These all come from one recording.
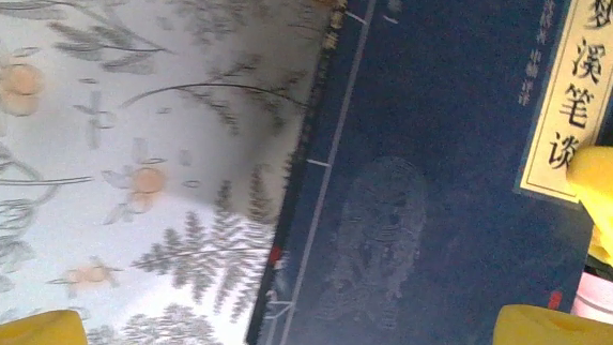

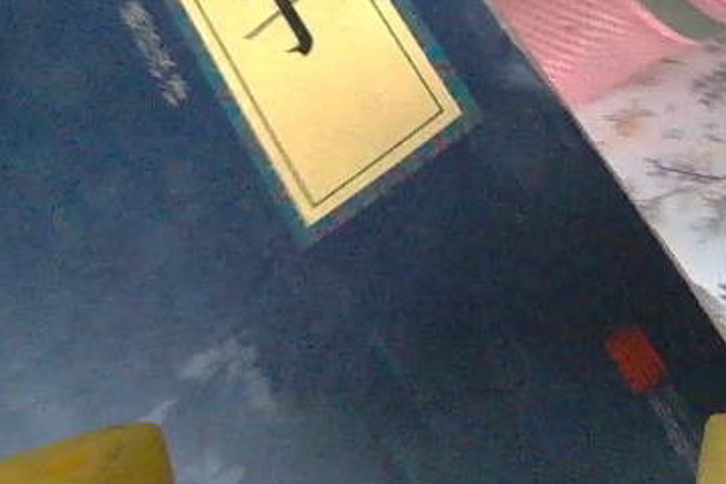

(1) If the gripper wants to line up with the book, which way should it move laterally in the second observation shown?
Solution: left
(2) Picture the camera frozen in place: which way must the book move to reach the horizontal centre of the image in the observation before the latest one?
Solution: left
